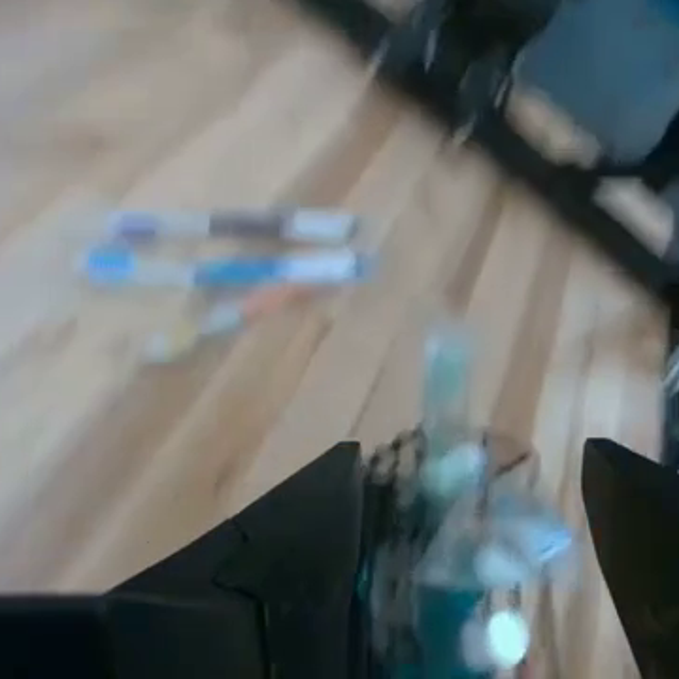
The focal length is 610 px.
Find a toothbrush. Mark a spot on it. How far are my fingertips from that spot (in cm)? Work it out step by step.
Where the fingertips would meet: at (481, 452), depth: about 11.0 cm
Toothbrush: at (317, 227), depth: about 43.9 cm
Forward = object depth - fingertip depth = 43.9 - 11.0 = 32.9 cm
Right of the fingertips: about -8.7 cm
Down from the fingertips: about -10.4 cm
Distance = sqrt(forward^2 + right^2 + down^2) = sqrt(32.9^2 + (-8.7)^2 + (-10.4)^2) = 35.6 cm
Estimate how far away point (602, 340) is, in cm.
59.6
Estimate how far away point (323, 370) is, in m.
0.397
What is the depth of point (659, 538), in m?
0.079
